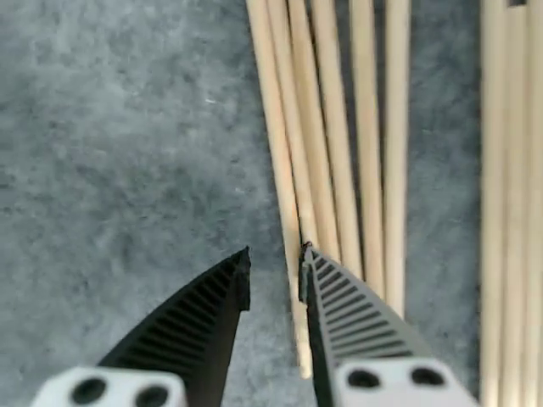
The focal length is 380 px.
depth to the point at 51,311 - 14 centimetres
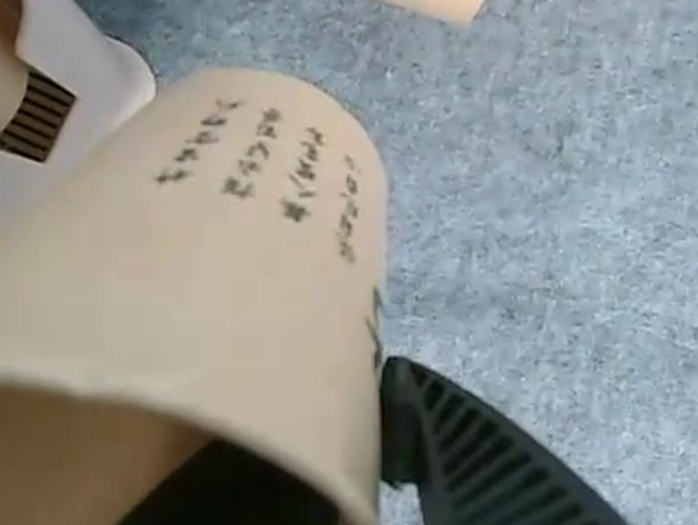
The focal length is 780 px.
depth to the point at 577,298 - 30 centimetres
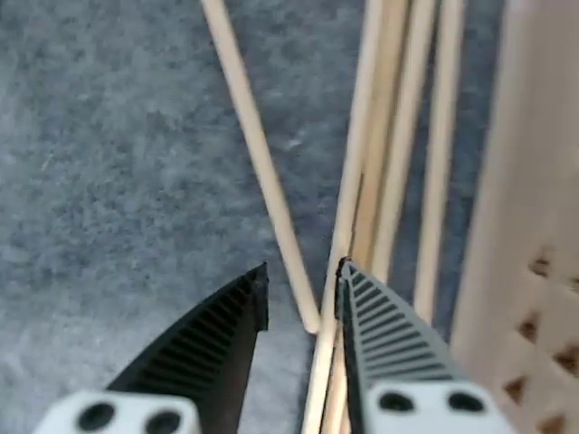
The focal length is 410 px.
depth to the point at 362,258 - 13 centimetres
